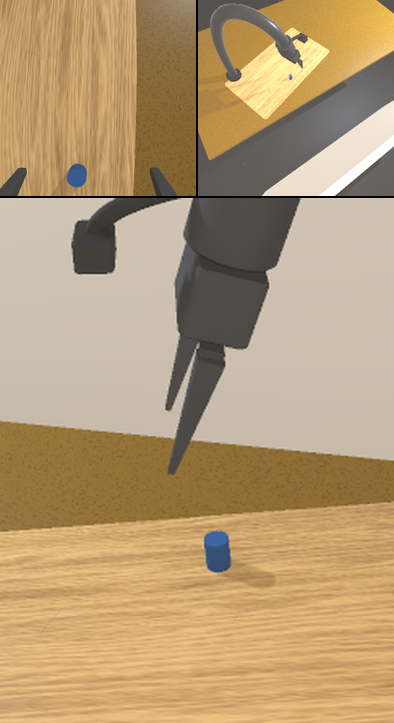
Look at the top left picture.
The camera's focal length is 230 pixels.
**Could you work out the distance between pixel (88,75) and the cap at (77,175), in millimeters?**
121 mm

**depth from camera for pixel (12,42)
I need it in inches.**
11.2 in

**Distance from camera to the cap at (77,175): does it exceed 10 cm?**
yes

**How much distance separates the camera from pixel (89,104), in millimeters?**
280 mm

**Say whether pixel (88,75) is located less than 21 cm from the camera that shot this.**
no

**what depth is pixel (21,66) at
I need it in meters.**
0.282 m

